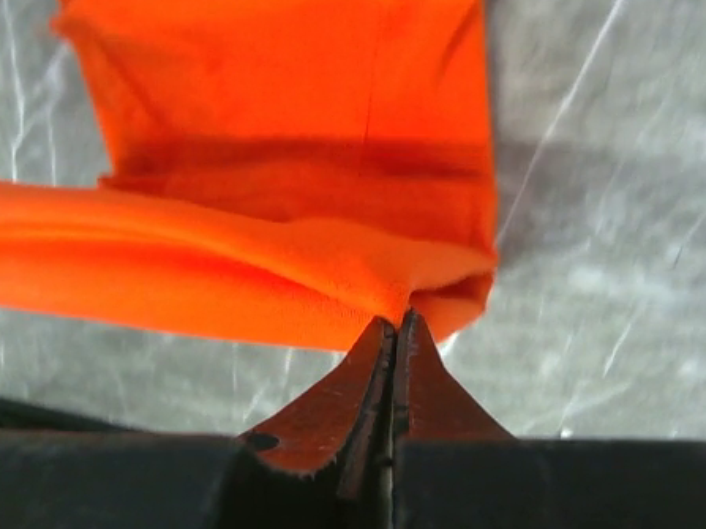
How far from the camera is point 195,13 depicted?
0.937 ft

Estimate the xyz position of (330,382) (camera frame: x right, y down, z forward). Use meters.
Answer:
(-0.003, 0.019, 0.102)

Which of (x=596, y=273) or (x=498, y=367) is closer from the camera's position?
(x=596, y=273)

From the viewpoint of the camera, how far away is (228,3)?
0.278m

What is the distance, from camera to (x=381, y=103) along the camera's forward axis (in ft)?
0.905

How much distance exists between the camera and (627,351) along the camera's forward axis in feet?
0.969

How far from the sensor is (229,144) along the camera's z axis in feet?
1.046

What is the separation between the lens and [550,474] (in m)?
0.032

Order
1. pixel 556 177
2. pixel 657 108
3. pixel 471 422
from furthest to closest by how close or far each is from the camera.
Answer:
1. pixel 556 177
2. pixel 657 108
3. pixel 471 422

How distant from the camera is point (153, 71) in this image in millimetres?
315

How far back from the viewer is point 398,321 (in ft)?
0.476

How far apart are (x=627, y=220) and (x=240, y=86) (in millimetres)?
190

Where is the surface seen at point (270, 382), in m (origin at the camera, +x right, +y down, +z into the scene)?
(-0.052, 0.075, 0.407)

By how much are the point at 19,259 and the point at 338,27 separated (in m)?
0.153

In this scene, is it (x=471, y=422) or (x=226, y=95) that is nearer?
(x=471, y=422)

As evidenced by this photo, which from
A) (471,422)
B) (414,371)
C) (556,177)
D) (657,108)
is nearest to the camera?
(471,422)

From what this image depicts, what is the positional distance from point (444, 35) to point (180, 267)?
14.0 centimetres

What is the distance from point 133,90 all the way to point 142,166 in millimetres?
40

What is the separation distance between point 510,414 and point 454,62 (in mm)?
196

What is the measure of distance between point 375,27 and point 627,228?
0.141 meters

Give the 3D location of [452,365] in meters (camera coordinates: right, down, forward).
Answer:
(0.055, 0.056, 0.342)

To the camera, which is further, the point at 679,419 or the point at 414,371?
the point at 679,419

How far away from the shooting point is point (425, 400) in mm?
92
